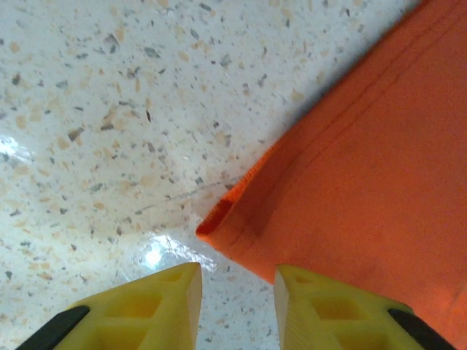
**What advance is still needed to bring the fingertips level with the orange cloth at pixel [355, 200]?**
Approximately 40 millimetres.

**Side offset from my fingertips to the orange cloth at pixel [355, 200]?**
52 millimetres right.

